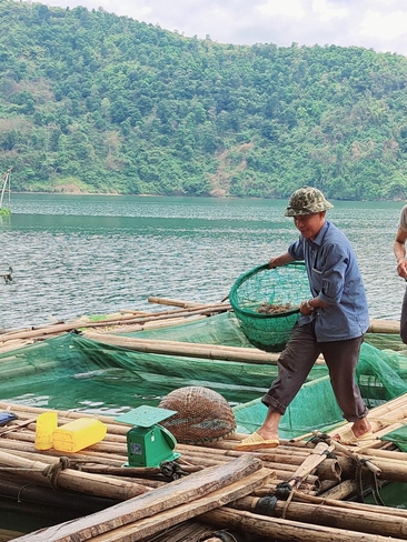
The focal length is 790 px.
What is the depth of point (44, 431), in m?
4.438
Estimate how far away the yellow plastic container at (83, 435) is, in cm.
439.1
